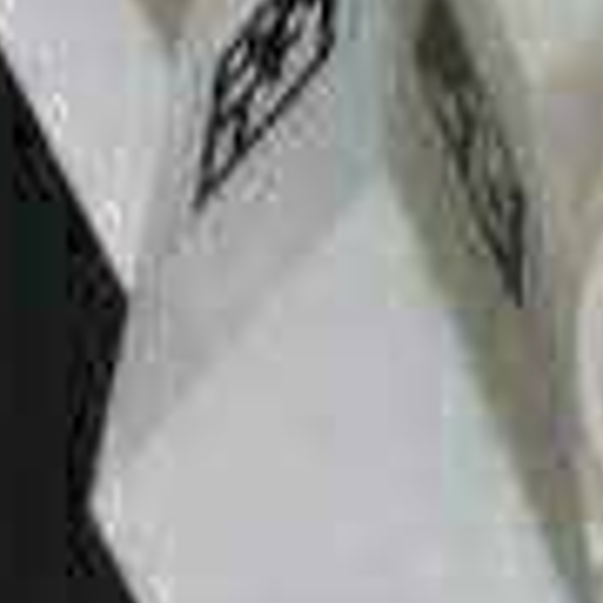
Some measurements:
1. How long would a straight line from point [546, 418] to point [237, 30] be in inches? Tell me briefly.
Roughly 2 in in a straight line.
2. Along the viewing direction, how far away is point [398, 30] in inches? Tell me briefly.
It's about 4 in away.
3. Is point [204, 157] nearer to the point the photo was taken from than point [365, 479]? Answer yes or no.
No.
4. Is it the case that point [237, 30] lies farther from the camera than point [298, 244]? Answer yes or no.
Yes.
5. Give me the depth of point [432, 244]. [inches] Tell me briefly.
Depth: 4 in.
